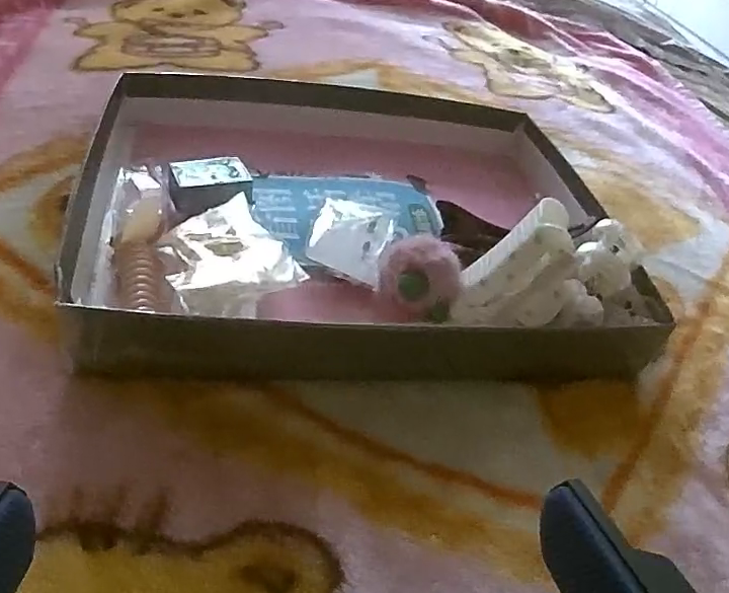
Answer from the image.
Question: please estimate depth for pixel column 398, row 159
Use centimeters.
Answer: 42.9

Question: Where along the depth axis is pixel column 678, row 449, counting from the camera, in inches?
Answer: 11.5

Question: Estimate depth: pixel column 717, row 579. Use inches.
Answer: 9.2

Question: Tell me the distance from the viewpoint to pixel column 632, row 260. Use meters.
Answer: 0.328

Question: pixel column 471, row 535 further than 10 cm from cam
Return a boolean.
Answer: True

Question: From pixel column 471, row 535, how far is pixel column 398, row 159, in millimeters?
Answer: 275

